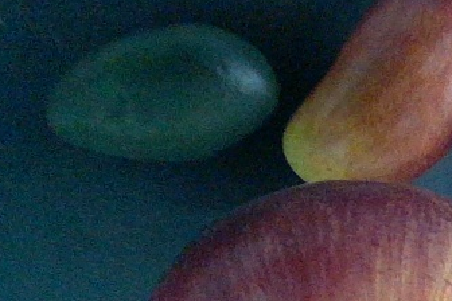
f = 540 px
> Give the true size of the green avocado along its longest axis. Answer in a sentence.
The maximum extent of the green avocado is roughly 9.7 centimeters.
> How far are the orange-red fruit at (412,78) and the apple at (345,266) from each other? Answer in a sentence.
The distance from the orange-red fruit to the apple is 15.6 centimeters.
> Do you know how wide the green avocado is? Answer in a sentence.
The green avocado measures 5.6 centimeters across.
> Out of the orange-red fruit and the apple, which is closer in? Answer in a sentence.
In the depth comparison of the orange-red fruit and the apple, the closer one is the apple.
